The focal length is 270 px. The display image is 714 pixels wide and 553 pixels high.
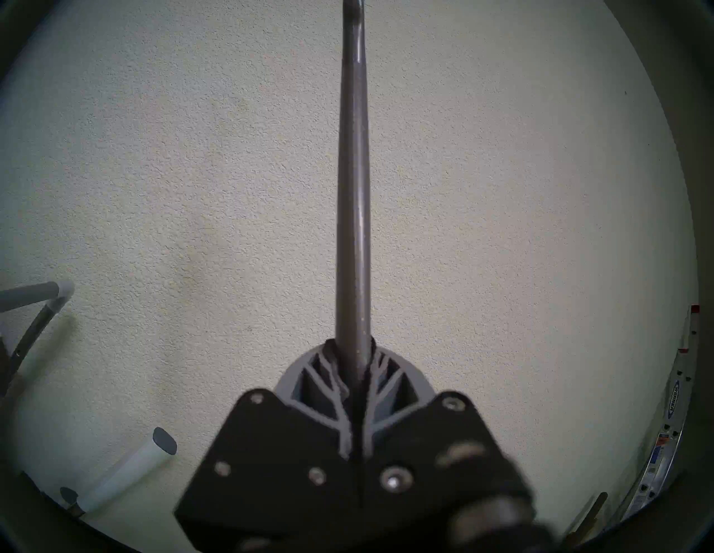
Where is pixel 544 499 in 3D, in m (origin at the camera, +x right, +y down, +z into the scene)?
(0.433, 0.518, 0.473)

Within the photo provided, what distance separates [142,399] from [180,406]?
40 mm

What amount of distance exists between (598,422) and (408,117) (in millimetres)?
802

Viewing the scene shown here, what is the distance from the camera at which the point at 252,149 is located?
0.277m

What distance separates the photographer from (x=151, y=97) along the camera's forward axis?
9.34 inches

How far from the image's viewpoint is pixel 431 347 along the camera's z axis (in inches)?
13.86

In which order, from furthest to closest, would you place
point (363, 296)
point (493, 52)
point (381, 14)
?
point (493, 52) → point (381, 14) → point (363, 296)

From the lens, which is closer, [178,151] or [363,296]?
[363,296]

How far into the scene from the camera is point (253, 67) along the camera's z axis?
27.3cm

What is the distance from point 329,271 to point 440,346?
0.183m

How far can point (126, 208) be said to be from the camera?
23.6cm

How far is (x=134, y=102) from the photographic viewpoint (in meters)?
0.231

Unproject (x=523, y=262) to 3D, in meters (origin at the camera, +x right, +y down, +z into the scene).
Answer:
(0.268, -0.013, 0.407)

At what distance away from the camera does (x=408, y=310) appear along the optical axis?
339 mm

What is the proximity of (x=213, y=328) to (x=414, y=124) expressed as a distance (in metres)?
0.342

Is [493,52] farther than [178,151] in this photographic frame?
Yes

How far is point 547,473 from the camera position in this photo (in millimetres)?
462

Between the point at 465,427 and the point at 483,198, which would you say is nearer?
the point at 465,427

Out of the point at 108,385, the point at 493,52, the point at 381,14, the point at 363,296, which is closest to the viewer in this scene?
the point at 363,296

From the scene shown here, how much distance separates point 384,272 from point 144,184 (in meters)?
0.272

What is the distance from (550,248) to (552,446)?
1.310 ft

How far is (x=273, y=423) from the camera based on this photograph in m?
0.069

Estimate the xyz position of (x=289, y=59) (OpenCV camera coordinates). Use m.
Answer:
(-0.074, -0.246, 0.286)
